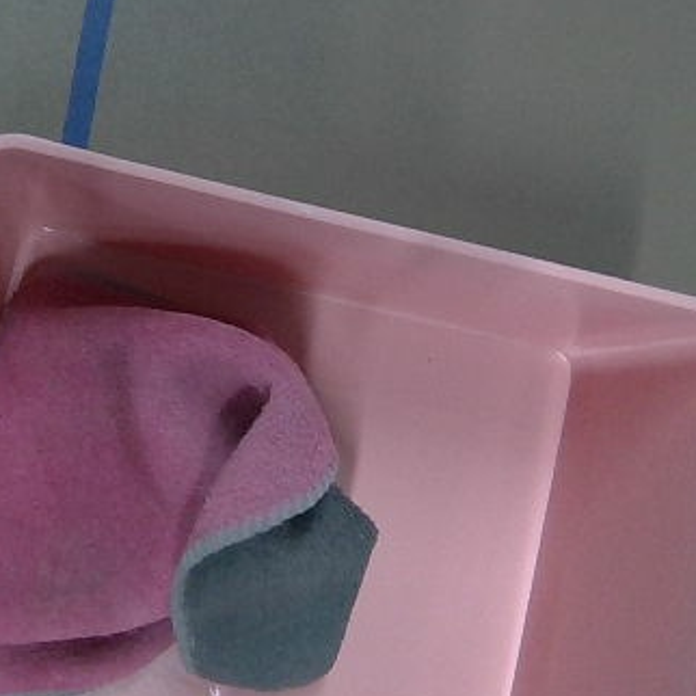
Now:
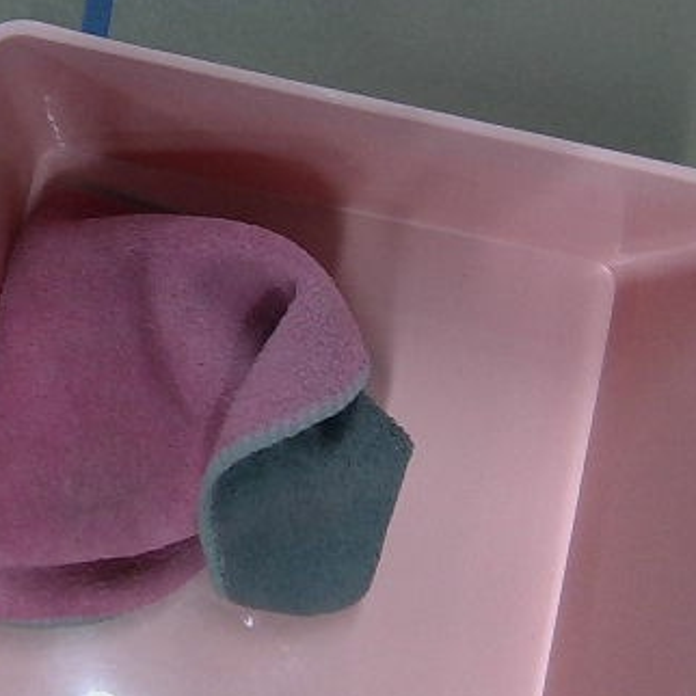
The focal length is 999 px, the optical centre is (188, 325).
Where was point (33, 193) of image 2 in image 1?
[15, 277]
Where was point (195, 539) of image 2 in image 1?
[167, 620]
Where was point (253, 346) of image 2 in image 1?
[228, 438]
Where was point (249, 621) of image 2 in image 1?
[216, 693]
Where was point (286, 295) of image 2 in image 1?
[261, 395]
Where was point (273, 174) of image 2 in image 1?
[248, 264]
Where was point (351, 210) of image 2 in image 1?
[321, 297]
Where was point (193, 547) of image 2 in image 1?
[165, 627]
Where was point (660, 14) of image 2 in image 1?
[616, 114]
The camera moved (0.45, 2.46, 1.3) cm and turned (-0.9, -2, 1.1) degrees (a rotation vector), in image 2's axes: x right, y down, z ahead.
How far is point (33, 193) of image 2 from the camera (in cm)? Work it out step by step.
Match in image 1: (15, 277)
Lens distortion: small
With the camera's turn undone = (15, 277) rotated by (0.9, 2, -1.1) degrees = (50, 265)
Disparity in y = 265 − 193 = 72 px
Pixels from centre = 265 − 325 = -60 px
Depth = (focal length × move down − pixels from centre × move ahead) ÷ disparity = (999 × 2.46 − (-60) × 1.3) ÷ 72 = (2457.54 − (-78)) ÷ 72 = 2535.54 ÷ 72 = 35.2 cm
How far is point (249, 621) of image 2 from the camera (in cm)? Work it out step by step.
Match in image 1: (216, 693)
Lens distortion: small
With the camera's turn undone = (216, 693) rotated by (0.9, 2, -1.1) degrees = (258, 675)
Disparity in y = 675 − 621 = 54 px
Pixels from centre = 675 − 325 = 350 px
Depth = (focal length × move down − pixels from centre × move ahead) ÷ disparity = (999 × 2.46 − 350 × 1.3) ÷ 54 = (2457.54 − 455) ÷ 54 = 2002.54 ÷ 54 = 37.1 cm
